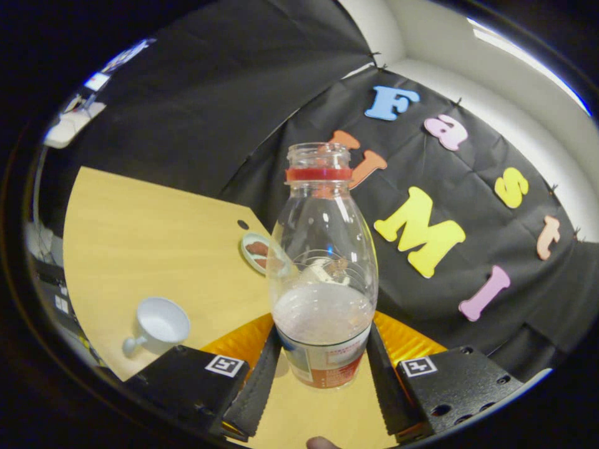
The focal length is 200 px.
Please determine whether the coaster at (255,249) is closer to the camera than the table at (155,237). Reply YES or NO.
NO.
